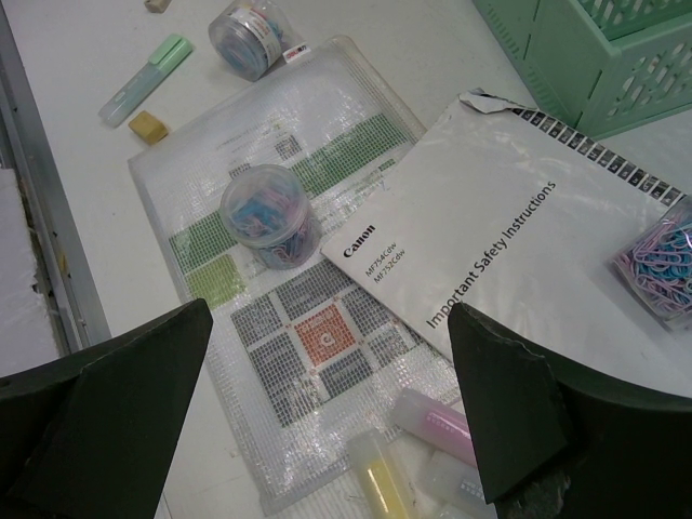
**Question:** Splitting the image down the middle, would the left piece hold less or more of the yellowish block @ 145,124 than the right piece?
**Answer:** more

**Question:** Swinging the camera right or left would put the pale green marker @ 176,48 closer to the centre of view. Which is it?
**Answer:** left

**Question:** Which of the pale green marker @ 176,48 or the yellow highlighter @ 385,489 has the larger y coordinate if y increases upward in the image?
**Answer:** the pale green marker

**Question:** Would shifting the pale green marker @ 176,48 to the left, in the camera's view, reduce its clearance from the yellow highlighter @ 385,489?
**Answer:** no

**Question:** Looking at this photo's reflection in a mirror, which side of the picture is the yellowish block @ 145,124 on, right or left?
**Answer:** right

